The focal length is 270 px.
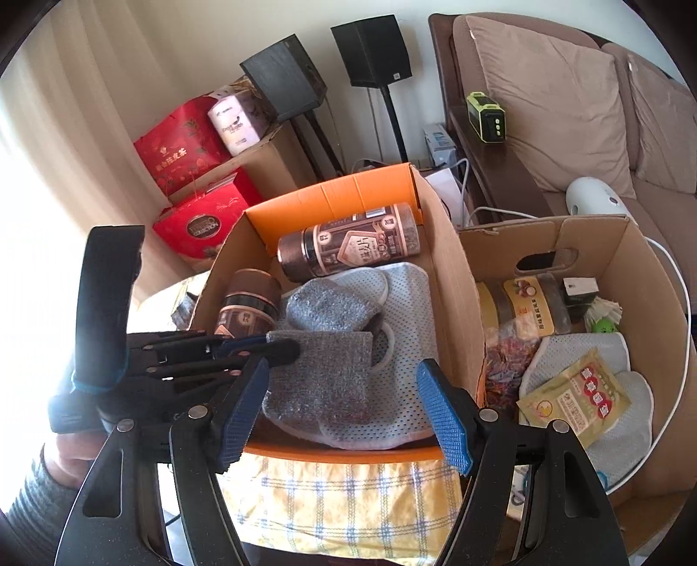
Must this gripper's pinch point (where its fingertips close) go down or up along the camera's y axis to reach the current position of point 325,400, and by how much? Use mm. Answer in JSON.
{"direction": "down", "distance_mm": 47}

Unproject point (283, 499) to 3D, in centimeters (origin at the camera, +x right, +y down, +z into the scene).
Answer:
(-5.5, 19.9, 19.2)

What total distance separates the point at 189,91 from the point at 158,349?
104.7 cm

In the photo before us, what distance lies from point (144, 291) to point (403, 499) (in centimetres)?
74.5

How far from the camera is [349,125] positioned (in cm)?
82.7

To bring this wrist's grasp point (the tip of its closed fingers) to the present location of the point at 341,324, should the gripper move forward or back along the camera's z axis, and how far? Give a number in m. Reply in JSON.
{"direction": "forward", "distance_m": 0.101}

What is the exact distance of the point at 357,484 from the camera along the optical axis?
188 mm

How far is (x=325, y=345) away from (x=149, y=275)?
25.04 inches

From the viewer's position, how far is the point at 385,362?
8.79 inches

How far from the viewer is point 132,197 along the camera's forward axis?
1.796 feet

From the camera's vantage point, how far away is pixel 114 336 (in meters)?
0.09

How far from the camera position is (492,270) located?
27.4 centimetres

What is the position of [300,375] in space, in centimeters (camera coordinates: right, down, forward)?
(-3.2, 6.7, 20.0)

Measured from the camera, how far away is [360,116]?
2.614 feet

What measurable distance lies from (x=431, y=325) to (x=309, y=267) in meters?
0.15

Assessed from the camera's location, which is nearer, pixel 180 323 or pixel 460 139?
pixel 180 323

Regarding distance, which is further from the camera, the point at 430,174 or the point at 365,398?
the point at 430,174

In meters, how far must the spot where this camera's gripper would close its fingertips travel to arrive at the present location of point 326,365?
0.07

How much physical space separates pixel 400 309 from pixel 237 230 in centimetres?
23.6

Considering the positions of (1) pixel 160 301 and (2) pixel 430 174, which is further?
(2) pixel 430 174

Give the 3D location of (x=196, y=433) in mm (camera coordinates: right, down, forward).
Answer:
(-43, 43, 62)

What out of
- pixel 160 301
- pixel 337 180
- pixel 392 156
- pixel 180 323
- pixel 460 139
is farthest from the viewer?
pixel 392 156

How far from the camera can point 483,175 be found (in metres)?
0.41

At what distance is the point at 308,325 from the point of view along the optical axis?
9.59 inches

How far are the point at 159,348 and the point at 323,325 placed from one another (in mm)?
139

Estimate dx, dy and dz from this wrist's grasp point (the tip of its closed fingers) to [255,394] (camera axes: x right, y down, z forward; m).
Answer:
(-0.035, 0.005, -0.033)

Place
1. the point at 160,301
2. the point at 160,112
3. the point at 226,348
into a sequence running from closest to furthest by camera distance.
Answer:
the point at 226,348, the point at 160,301, the point at 160,112
